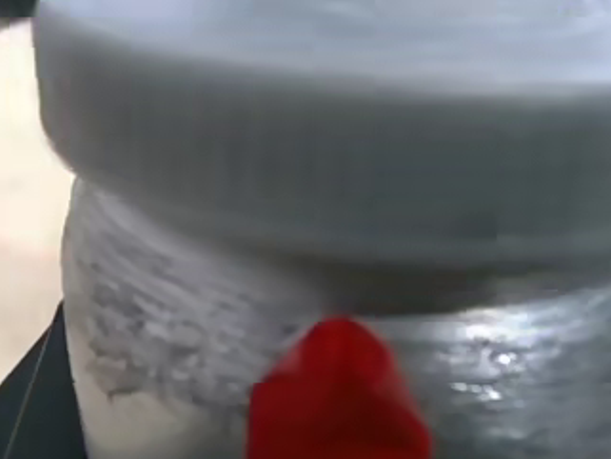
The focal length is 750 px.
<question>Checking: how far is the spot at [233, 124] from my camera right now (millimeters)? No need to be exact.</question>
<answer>55 mm, roughly.</answer>
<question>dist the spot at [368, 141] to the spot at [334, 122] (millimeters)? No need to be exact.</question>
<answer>I'd say 3 mm.</answer>
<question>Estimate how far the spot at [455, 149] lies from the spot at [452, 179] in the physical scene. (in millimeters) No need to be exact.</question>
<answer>I'd say 2 mm.</answer>
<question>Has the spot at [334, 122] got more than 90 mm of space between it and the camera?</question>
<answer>no</answer>
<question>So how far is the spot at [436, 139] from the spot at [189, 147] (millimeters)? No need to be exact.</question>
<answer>About 18 mm apart.</answer>
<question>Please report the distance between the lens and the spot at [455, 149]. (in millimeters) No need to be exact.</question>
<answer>The depth is 54 mm.</answer>
